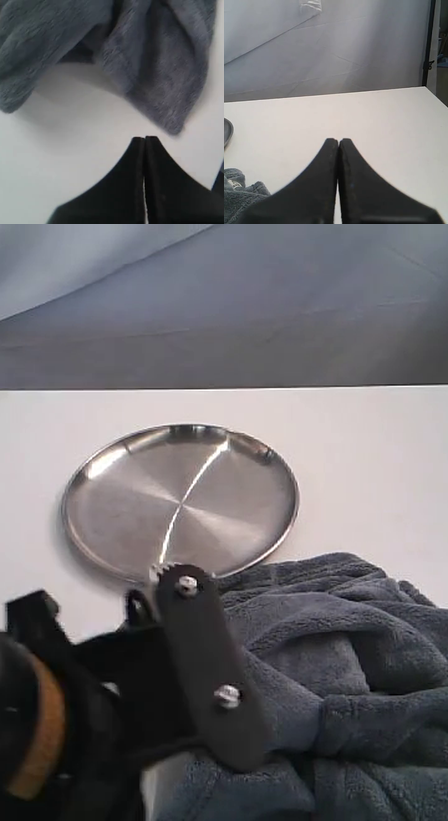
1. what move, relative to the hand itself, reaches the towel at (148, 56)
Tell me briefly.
Move the gripper 0.4 centimetres to the right, 3.2 centimetres up and 14.4 centimetres forward.
